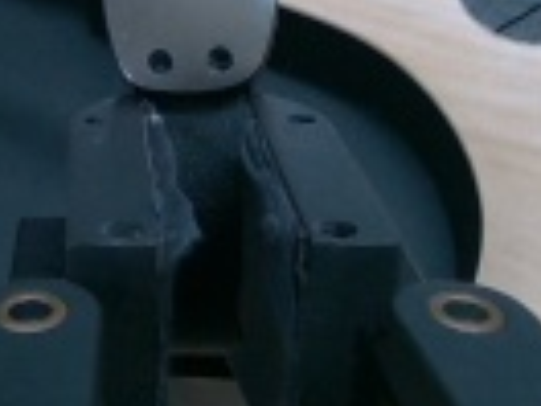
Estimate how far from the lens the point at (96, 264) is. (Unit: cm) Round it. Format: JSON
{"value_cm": 8}

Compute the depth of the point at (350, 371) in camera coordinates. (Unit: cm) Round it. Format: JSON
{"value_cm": 8}

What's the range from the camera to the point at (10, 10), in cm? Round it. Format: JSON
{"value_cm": 33}

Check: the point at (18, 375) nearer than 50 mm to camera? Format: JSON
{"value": false}

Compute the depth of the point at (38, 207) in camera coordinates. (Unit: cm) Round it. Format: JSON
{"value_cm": 29}

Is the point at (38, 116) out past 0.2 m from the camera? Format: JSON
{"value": true}

